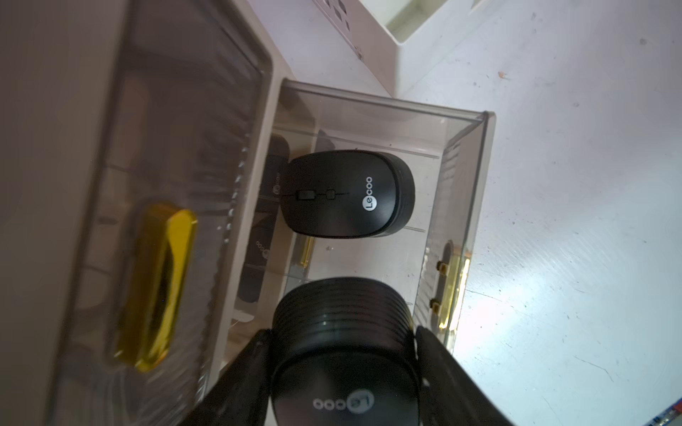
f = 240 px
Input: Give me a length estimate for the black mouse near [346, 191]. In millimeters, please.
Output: ~95 mm
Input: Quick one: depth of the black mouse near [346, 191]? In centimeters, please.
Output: ~16 cm
